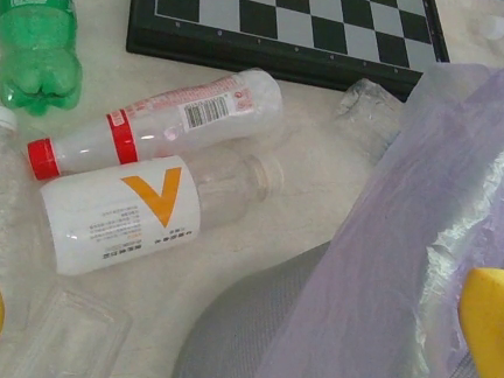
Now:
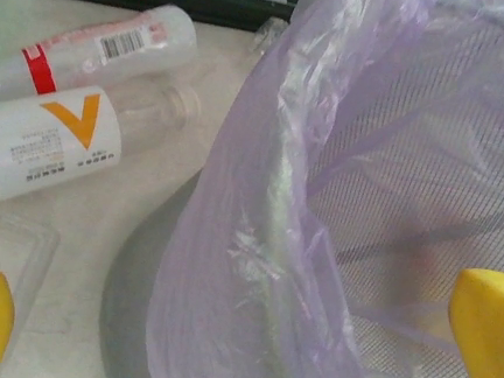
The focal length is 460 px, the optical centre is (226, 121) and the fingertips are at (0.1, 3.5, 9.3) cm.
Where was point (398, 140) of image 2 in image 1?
out of view
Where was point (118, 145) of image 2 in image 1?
[197, 220]
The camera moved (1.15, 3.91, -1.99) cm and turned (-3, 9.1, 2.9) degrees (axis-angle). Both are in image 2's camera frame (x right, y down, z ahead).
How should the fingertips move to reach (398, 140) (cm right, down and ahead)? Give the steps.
In image 1: out of view, so can't triangulate
Estimated depth ≈ 30.7 cm
Right of the camera = (x − centre x) × depth ÷ focal length = (398 − 226) × 30.7 ÷ 460 = 11.5 cm
Down from the camera = (y − centre y) × depth ÷ focal length = (140 − 121) × 30.7 ÷ 460 = 1.3 cm
Offset = (right, down, depth) − fingertips = (11.5, 1.3, 30.7) − (0.1, 3.5, 9.3) = (11.4, -2.2, 21.4) cm
Would closing now pinch that exact spot? no
